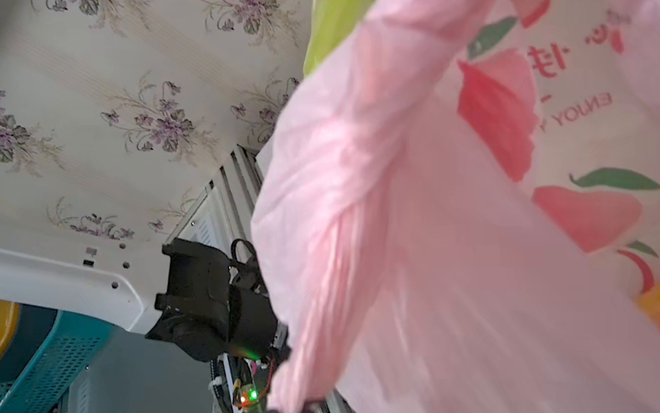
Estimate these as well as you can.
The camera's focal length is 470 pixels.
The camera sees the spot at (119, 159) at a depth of 0.666 m.
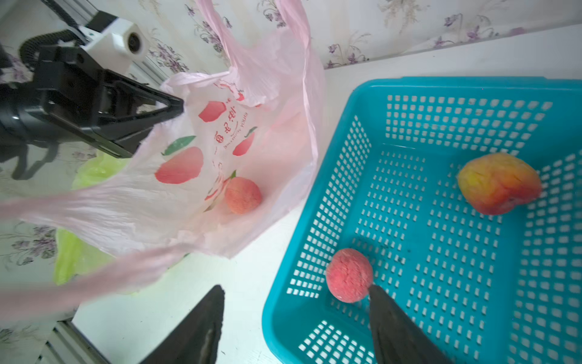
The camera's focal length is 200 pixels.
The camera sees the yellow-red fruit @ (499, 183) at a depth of 0.229 m.
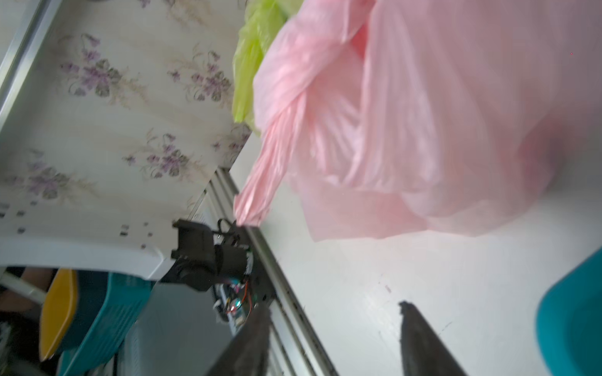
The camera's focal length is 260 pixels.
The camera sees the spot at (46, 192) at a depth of 0.599 m.
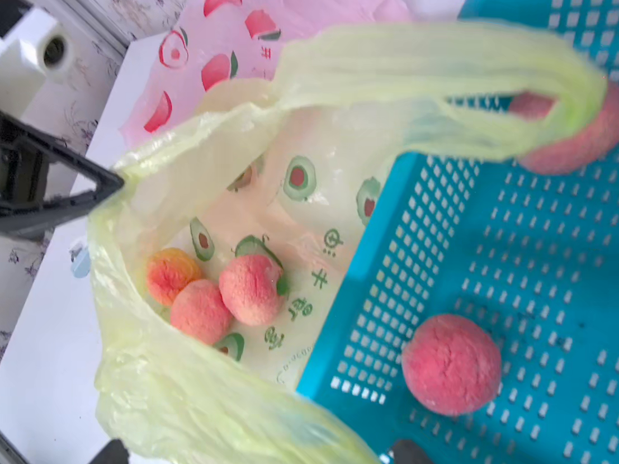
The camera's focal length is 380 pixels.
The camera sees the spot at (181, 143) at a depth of 0.234 m.
